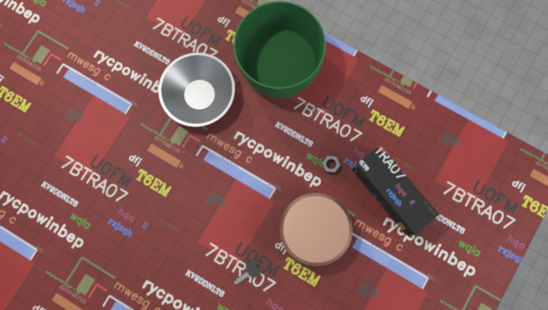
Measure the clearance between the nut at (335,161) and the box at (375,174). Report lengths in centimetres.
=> 1.5 cm
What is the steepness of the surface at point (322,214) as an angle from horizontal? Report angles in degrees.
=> 0°
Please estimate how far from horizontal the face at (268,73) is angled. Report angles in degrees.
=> 0°
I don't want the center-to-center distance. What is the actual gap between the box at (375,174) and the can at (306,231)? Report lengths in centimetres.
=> 4.1 cm
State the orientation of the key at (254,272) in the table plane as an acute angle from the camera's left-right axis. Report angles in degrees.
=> 35°
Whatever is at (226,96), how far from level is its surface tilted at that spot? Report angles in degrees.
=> 44°
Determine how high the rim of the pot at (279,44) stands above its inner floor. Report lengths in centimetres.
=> 6.6 cm
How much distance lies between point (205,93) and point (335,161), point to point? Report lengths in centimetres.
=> 18.5 cm
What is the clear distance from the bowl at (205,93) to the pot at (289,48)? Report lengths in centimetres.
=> 1.2 cm
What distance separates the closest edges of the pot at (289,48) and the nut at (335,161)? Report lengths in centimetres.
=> 8.6 cm
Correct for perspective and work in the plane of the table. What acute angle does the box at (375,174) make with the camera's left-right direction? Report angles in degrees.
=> 51°
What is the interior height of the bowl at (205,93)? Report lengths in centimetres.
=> 2.4 cm
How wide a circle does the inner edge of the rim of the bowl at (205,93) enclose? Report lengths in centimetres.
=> 8.8 cm
